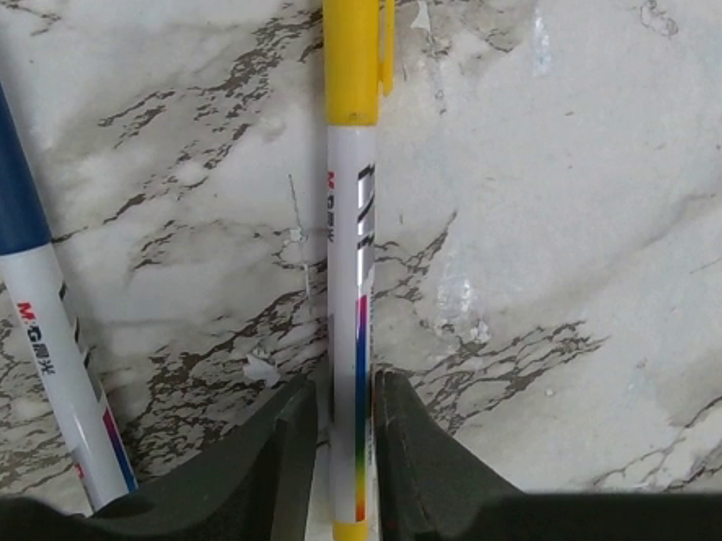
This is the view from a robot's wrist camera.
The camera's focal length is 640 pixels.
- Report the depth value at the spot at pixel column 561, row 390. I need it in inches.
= 6.8
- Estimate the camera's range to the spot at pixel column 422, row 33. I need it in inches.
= 5.6
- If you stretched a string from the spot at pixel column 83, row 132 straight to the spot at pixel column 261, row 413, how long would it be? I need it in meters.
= 0.065
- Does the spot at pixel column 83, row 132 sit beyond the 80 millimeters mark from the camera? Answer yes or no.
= Yes
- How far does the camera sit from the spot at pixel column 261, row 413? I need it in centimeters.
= 11.4
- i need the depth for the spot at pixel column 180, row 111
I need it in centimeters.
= 13.1
